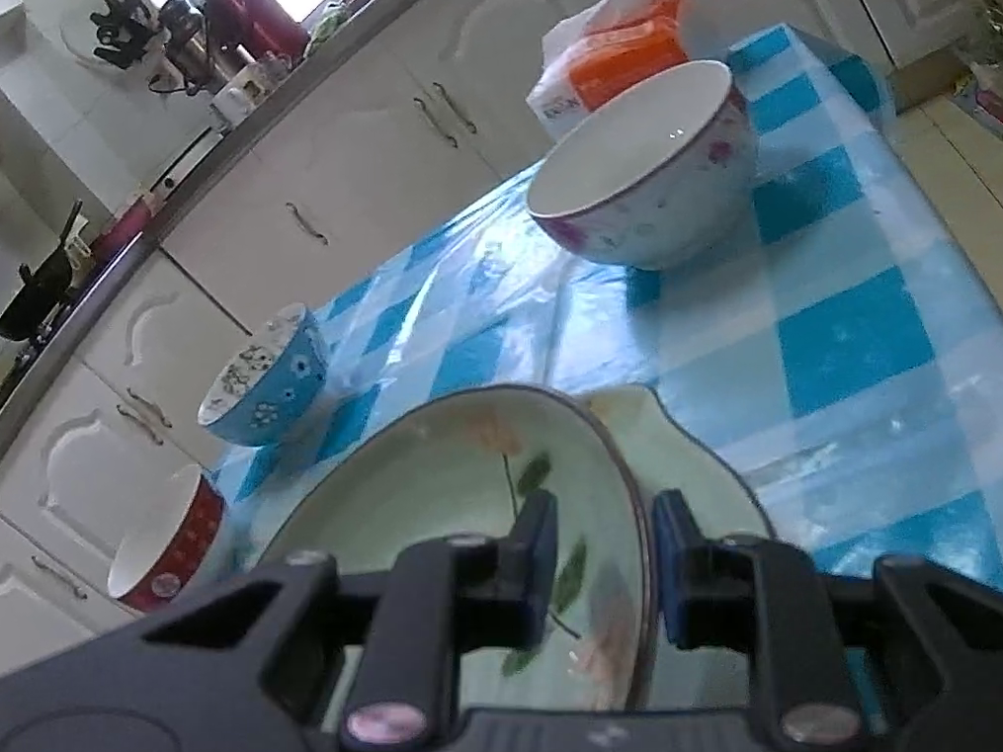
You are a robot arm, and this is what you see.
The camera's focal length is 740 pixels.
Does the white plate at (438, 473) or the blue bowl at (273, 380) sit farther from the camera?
the blue bowl
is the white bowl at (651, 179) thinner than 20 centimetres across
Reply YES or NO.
YES
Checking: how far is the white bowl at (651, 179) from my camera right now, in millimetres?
roughly 293 millimetres
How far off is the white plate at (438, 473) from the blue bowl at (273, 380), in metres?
roughly 0.294 metres
